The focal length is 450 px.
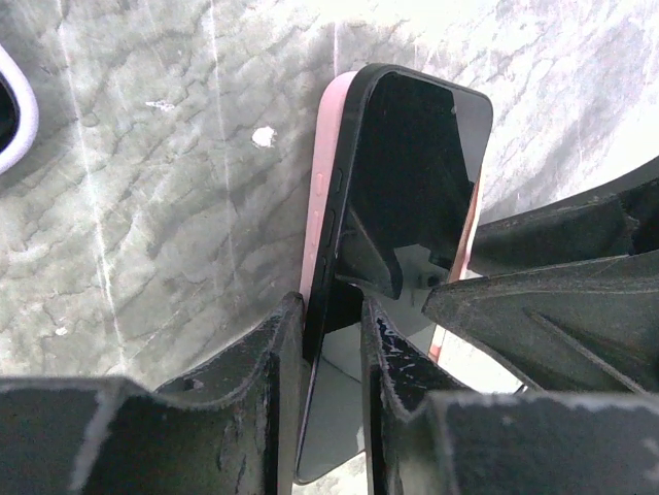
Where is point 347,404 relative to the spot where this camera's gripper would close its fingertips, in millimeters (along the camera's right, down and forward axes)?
(5, 39, 13)

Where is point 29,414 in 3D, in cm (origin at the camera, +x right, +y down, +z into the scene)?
(-2.3, 1.3, 3.4)

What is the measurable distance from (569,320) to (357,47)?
0.360 ft

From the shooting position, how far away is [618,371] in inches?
5.12

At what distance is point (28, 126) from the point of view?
3.62 inches

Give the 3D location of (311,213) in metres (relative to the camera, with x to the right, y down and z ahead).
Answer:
(-0.005, -0.010, 0.139)

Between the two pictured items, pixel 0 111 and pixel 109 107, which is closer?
pixel 0 111

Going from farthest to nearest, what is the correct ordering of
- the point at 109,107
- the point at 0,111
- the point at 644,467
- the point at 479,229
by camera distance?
the point at 479,229 → the point at 109,107 → the point at 0,111 → the point at 644,467

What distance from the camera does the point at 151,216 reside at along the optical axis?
4.85 inches

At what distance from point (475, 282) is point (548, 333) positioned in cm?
2.8

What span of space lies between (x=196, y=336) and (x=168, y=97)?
2.79 inches

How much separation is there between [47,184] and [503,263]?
16.1 centimetres

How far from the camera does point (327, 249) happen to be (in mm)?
134

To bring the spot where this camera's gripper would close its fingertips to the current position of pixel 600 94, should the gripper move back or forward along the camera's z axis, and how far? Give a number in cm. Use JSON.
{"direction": "forward", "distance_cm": 8.6}

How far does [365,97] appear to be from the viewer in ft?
0.394

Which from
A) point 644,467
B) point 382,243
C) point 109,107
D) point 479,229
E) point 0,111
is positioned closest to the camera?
point 644,467

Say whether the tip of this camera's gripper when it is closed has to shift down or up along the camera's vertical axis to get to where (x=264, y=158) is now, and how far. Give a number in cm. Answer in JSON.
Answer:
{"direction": "up", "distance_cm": 4.5}

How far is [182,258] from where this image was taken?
0.131 m

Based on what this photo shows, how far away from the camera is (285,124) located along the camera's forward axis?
13.7cm

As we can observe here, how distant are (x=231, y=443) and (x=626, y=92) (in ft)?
0.969

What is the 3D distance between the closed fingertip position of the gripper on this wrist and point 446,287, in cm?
4.0

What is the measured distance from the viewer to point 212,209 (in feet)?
0.434

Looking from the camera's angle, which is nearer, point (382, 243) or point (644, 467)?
point (644, 467)

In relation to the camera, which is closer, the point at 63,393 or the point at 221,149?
the point at 63,393

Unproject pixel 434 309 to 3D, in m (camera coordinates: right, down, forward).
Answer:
(0.037, 0.022, 0.156)

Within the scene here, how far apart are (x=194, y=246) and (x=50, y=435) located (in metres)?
0.102

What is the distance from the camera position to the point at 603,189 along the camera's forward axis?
16.3 cm
